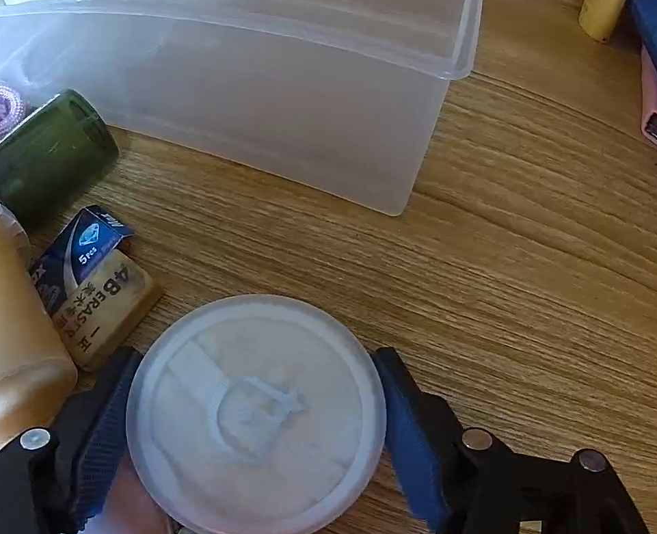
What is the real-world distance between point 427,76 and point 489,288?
0.08 metres

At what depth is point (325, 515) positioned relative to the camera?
3.33 inches

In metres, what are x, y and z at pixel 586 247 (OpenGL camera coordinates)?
(0.111, 0.007, -0.155)

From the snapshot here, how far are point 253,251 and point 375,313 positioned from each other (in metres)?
0.05

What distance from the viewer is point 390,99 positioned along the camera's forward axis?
109mm

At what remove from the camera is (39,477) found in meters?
0.06

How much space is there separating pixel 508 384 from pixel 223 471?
0.310ft

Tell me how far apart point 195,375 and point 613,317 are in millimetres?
154

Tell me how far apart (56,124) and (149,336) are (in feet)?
0.28

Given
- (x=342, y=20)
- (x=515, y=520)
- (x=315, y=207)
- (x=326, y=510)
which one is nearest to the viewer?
(x=515, y=520)

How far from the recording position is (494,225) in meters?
0.16

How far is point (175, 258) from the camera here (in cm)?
14.6

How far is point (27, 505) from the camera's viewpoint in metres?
0.05

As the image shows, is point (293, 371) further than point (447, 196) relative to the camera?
No

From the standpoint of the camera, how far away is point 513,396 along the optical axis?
0.418ft

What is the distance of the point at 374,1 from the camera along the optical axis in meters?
0.23

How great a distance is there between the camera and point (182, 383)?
97mm

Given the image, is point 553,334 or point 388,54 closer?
point 388,54

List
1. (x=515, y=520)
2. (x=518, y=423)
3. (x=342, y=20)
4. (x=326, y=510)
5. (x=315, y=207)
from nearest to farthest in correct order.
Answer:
1. (x=515, y=520)
2. (x=326, y=510)
3. (x=518, y=423)
4. (x=315, y=207)
5. (x=342, y=20)

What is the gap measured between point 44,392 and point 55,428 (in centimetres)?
3.3

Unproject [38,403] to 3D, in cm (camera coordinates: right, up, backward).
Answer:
(-7.8, -3.9, -9.2)

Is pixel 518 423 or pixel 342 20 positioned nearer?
pixel 518 423

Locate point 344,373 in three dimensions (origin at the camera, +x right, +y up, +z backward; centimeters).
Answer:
(0.4, -2.5, -9.9)
